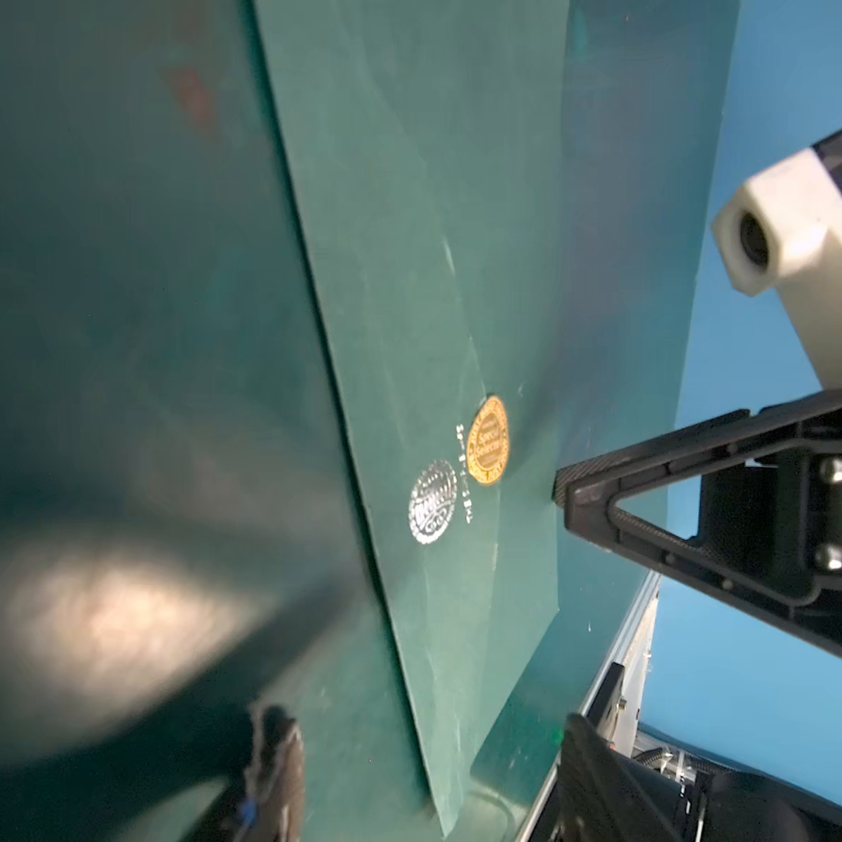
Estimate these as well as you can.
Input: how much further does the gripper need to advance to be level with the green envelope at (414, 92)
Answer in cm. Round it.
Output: 4 centimeters
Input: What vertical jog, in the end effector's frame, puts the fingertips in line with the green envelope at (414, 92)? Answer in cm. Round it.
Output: up 11 centimeters
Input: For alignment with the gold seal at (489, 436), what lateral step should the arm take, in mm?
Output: right 18 millimeters
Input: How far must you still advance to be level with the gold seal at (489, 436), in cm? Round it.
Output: 7 centimeters
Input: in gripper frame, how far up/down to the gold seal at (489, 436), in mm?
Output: up 29 millimeters
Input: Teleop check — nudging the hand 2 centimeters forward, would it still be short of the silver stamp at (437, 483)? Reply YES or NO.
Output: YES
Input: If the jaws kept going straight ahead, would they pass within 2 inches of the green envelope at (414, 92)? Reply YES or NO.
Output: NO
